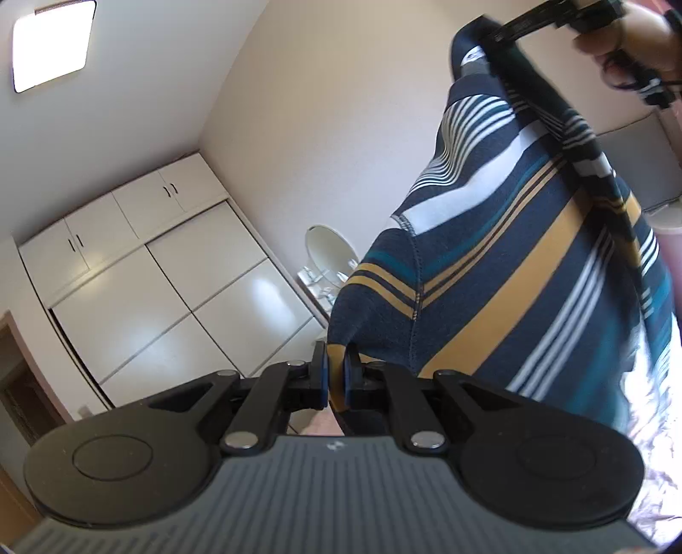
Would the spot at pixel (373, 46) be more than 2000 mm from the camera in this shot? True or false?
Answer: False.
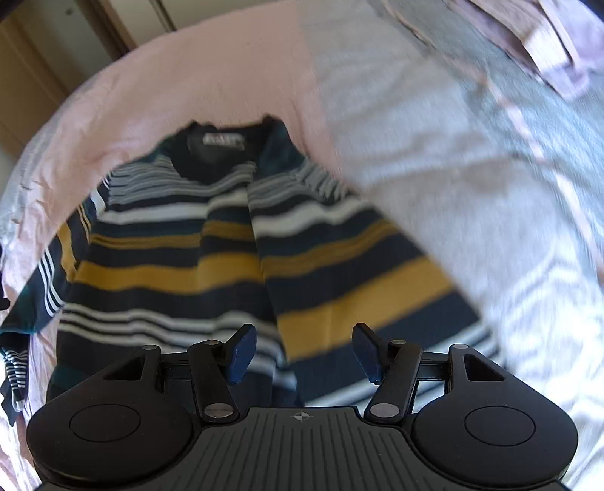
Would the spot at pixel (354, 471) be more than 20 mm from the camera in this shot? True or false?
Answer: True.
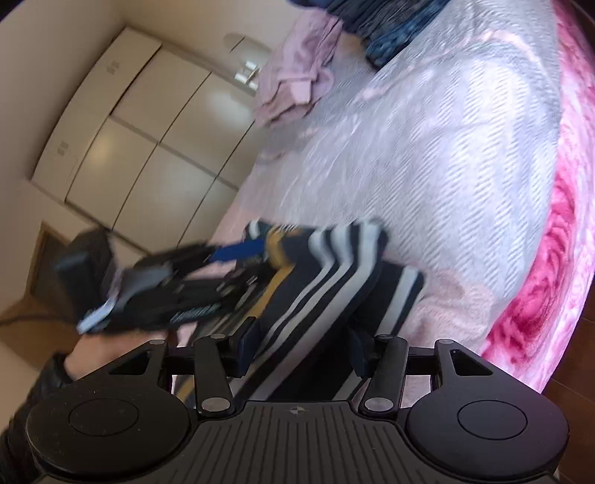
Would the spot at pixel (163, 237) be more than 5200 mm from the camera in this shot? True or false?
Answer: False.
